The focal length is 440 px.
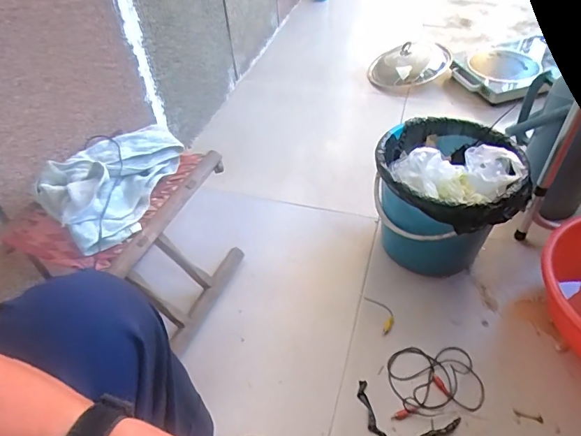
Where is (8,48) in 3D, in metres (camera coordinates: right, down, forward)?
(-0.493, -0.296, 0.772)

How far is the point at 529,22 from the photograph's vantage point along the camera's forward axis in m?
1.626

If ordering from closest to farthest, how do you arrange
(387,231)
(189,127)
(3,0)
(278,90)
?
(3,0), (387,231), (189,127), (278,90)

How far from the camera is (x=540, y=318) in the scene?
0.852 m

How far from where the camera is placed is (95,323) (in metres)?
0.337

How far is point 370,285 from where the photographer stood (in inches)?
36.69

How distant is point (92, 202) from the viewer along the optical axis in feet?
2.070

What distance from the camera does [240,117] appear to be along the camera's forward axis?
4.875 ft

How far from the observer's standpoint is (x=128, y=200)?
0.723m

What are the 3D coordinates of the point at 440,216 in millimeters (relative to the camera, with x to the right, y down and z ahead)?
(259, -3, 760)

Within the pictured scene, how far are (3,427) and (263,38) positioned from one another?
147.5cm

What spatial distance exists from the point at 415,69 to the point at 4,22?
1104 millimetres

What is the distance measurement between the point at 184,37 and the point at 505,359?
1.033 m

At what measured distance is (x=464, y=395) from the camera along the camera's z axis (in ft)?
2.506

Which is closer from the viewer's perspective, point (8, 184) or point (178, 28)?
point (8, 184)

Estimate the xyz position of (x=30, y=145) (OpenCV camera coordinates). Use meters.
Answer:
(-0.464, -0.129, 0.789)

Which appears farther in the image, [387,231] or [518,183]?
[387,231]

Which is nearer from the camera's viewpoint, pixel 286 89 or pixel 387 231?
pixel 387 231

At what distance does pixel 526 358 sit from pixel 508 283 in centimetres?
16.3

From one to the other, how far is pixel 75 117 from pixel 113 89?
0.485 ft

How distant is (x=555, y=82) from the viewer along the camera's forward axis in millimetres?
880

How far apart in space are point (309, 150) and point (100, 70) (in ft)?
2.645

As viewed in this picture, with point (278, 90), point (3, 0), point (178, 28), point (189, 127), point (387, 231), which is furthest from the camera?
point (278, 90)
